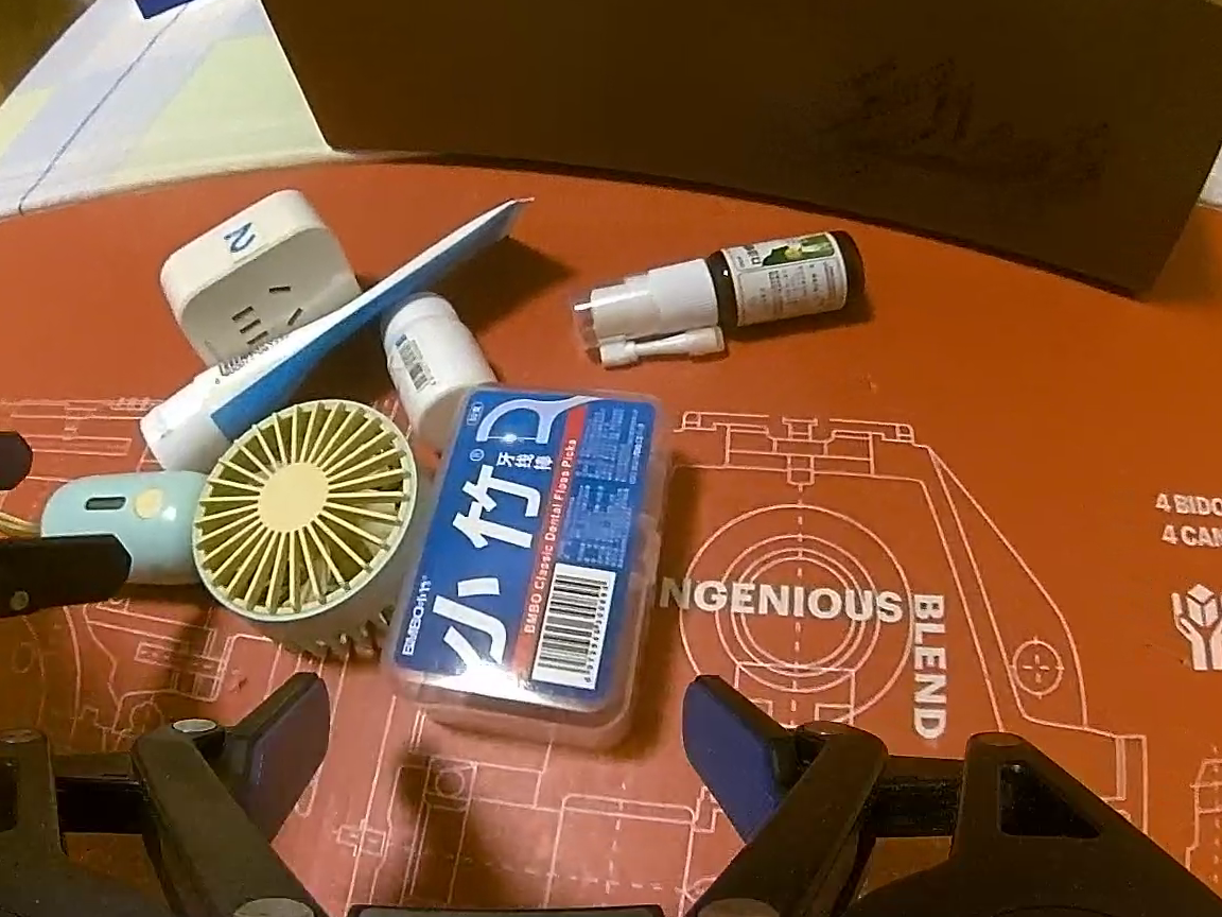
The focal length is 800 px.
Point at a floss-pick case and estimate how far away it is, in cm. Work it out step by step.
Pixel: (540, 552)
Opposite edges: (426, 536), (654, 581)
Apparent size = sqrt((654 - 426)^2 + (581 - 536)^2) = 232 px
Physical size ≈ 5.3 cm
Depth = focal length * physical size / apparent size = 800 * 5.3 / 232 = 18.3 cm
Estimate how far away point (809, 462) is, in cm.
20.7
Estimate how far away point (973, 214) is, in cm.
21.9
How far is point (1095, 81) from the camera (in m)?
0.153
